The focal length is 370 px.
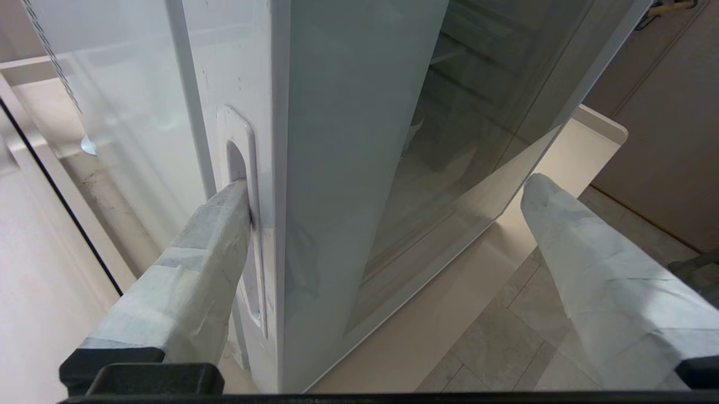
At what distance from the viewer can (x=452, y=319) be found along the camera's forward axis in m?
0.42

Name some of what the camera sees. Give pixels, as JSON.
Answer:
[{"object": "recessed handle", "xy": [239, 161]}]

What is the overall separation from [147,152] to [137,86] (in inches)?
2.20

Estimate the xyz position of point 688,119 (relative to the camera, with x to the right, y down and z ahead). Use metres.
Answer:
(1.484, -0.395, 1.641)

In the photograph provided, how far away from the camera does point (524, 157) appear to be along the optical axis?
0.37 metres

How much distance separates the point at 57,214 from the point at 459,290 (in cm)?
47.5

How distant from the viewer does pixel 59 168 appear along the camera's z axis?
0.44m

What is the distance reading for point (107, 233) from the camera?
0.41 meters

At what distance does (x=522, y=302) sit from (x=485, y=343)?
0.28 meters

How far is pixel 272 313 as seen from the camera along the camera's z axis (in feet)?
0.55

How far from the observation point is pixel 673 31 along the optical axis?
153.5cm

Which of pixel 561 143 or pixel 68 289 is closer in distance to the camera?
pixel 68 289

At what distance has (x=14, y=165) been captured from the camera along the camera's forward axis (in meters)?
0.46

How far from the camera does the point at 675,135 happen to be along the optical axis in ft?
5.58

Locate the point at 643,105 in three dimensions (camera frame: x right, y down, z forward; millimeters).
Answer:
(1351, -482, 1730)

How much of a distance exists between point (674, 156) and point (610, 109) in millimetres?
365

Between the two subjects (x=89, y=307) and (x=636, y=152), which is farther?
(x=636, y=152)

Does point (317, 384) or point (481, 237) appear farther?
point (481, 237)
